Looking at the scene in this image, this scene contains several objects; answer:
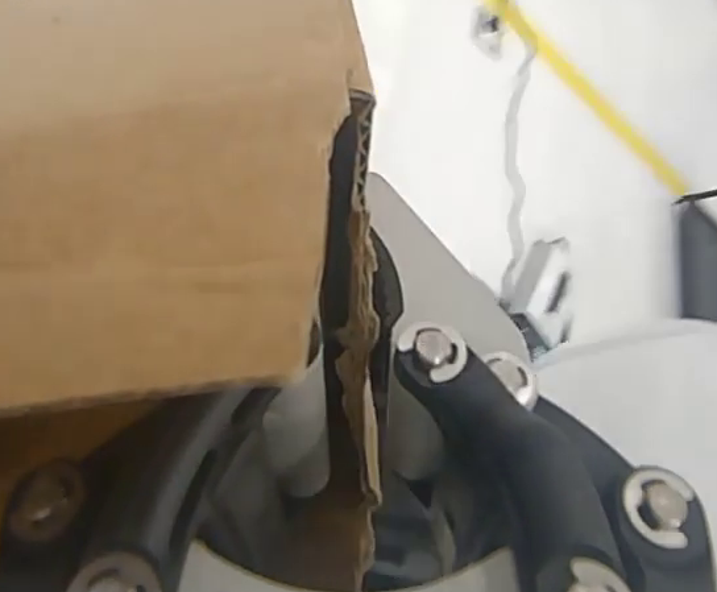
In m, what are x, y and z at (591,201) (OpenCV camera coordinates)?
(0.705, -0.284, 1.893)

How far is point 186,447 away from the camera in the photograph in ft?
0.252

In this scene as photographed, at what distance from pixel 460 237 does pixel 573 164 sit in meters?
0.625

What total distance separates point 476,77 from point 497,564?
63.95 inches

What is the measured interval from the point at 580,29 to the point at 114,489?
7.385ft

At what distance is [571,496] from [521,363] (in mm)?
24

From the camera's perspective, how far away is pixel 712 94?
8.820 feet

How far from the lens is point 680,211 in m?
2.335

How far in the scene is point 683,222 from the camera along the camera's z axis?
232.5 centimetres

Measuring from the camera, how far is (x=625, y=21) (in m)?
2.209

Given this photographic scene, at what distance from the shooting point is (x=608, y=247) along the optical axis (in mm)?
1932

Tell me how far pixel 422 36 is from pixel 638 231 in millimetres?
1081

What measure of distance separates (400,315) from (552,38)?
2036mm

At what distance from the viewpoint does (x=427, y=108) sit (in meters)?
1.427

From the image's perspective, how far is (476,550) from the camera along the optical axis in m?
0.080

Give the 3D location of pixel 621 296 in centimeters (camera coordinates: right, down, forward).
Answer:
(80.1, 0.0, 194.6)

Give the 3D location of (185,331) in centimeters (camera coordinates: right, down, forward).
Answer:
(-1.4, 0.3, 5.3)

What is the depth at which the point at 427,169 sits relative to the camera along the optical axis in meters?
1.403
